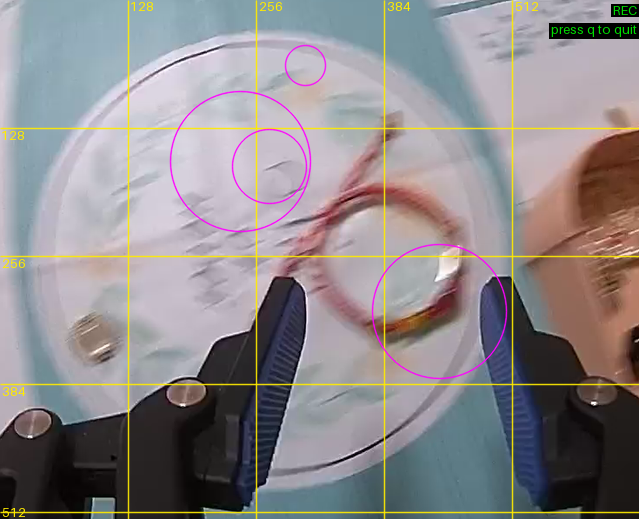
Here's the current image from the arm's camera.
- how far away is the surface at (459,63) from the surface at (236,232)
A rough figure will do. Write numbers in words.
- fourteen centimetres
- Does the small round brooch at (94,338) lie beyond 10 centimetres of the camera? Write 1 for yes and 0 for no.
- 1
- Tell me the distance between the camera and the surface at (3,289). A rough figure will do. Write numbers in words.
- twenty-two centimetres
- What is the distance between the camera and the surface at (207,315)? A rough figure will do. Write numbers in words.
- twenty-two centimetres
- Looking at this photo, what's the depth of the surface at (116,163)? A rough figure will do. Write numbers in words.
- twenty-three centimetres
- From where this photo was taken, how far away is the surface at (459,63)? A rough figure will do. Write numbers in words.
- twenty-five centimetres
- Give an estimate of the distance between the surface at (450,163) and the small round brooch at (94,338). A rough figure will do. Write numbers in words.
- eighteen centimetres
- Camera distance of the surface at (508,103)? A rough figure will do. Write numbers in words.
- twenty-four centimetres
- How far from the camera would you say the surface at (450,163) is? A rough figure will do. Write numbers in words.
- twenty-three centimetres
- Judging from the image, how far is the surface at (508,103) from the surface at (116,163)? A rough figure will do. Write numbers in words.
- nineteen centimetres
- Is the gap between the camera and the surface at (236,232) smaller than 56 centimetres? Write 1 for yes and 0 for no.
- 1
